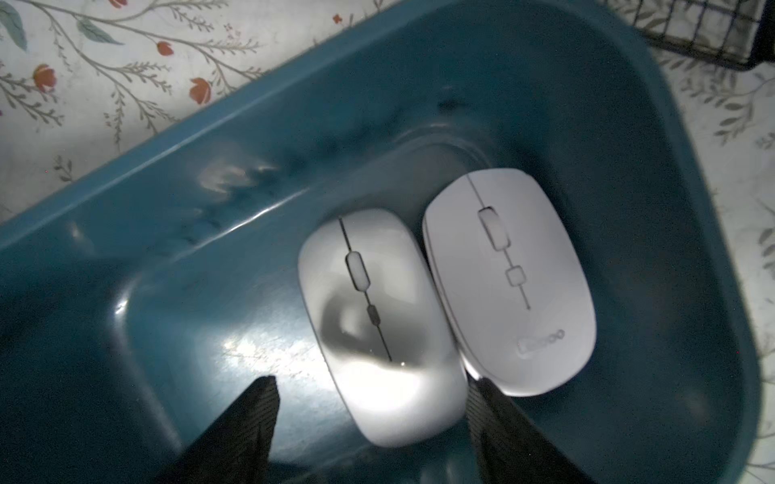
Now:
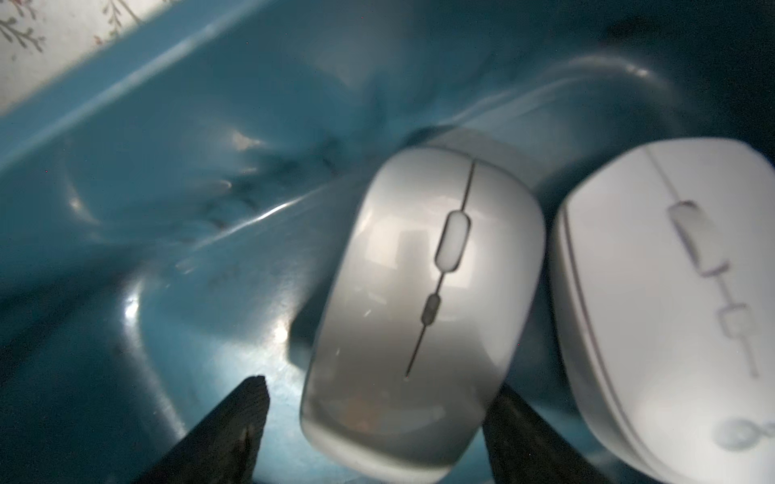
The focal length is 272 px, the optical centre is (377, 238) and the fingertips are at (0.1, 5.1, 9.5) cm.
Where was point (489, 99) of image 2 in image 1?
[370, 151]
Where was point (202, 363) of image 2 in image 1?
[178, 354]
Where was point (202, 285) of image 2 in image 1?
[178, 290]
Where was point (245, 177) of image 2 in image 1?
[212, 205]
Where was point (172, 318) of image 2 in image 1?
[153, 318]
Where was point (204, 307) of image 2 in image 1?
[179, 307]
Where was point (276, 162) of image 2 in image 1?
[234, 194]
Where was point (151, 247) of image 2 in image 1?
[138, 261]
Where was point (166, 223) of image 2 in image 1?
[152, 243]
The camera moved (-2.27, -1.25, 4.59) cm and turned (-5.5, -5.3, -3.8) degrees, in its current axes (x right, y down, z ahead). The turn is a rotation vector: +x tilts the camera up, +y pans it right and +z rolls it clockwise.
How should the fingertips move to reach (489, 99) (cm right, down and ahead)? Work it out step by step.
Match in image 1: (370, 151)
Lens distortion: small
With the camera's turn undone = (370, 151) rotated by (5.5, 5.3, 3.8) degrees = (402, 121)
Parallax in x = 402 - 489 = -87 px
Pixels from centre = 402 - 377 = 25 px
Depth = (focal length × move right - pixels from centre × move ahead) / parallax = (272 × (-2.27) - 25 × 4.59) / (-87) = (-617.44 - 114.75) / (-87) = -732.19 / (-87) = 8.4 cm
Right of the camera ≈ 3.5 cm
Down from the camera ≈ -4.0 cm
From the fingertips = (right, down, depth) - fingertips = (3.5, -4.0, 8.4) - (0.1, 5.1, 9.5) = (3.4, -9.1, -1.1) cm
Between the fingers? no
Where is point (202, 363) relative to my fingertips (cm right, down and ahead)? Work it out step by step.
Match in image 1: (178, 354)
Lens distortion: small
With the camera's turn undone = (178, 354) rotated by (5.5, 5.3, 3.8) degrees = (214, 307)
Parallax in y = 307 - 363 = -56 px
Pixels from centre = 307 - 238 = 69 px
Depth = (focal length × move down - pixels from centre × move ahead) / parallax = (272 × (-1.25) - 69 × 4.59) / (-56) = (-340 - 316.71) / (-56) = -656.71 / (-56) = 11.7 cm
Right of the camera ≈ -7.6 cm
Down from the camera ≈ 5.0 cm
From the fingertips = (right, down, depth) - fingertips = (-7.6, 5.0, 11.7) - (0.1, 5.1, 9.5) = (-7.7, -0.1, 2.2) cm
Between the fingers? no
